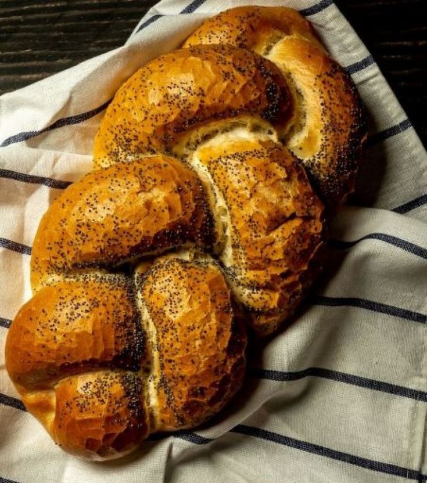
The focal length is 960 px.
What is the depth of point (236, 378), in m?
0.574
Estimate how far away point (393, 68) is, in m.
0.689
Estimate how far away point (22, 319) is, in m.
0.575
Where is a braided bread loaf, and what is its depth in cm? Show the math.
Pixel: (183, 233)
Edges: (61, 446), (309, 24)
Size in the image = √((309 - 61)² + (446 - 24)²) = 489 px
Physical size ≈ 29.0 cm
Depth = focal length · physical size / size in the image = 960 · 29.0 / 489 = 56.9 cm
